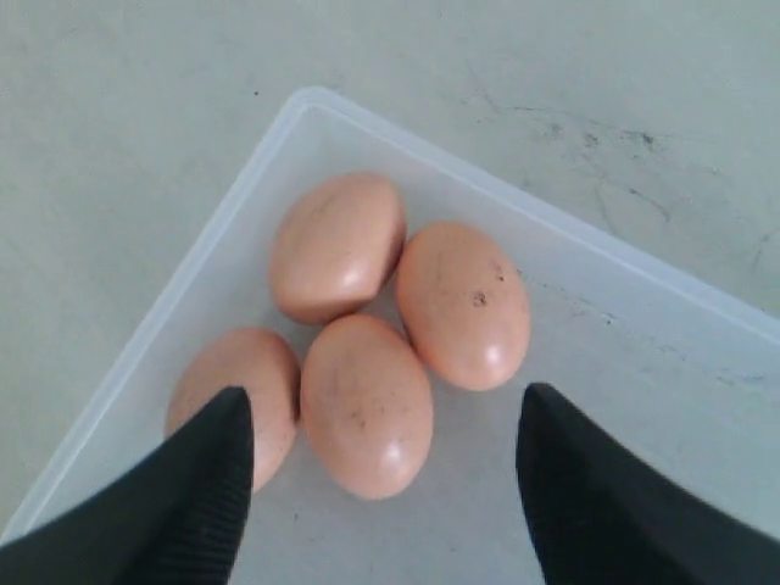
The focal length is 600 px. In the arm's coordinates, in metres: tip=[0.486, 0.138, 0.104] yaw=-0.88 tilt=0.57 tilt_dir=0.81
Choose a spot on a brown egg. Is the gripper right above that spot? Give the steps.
Brown egg: at (367, 401)
Where the gripper would land: (396, 416)
Offset right in the picture ≈ -0.009 m
Offset up in the picture ≈ 0.003 m
Picture right, in the arm's axes = (cos(yaw), sin(yaw)) = (cos(-0.88), sin(-0.88)) = (0.637, -0.771)
Picture up, in the arm's axes = (-sin(yaw), cos(yaw)) = (0.771, 0.637)
Move = offset right × picture right + offset up × picture up = -0.009 × (0.637, -0.771) + 0.003 × (0.771, 0.637) = (-0.003, 0.009) m
New position = tip + move = (0.486, 0.138) + (-0.003, 0.009) = (0.483, 0.147) m
Distance to move = √((-0.003)² + 0.009²) = 0.009 m
Lined up (within 0.02 m)? 0.009 < 0.02, so yes
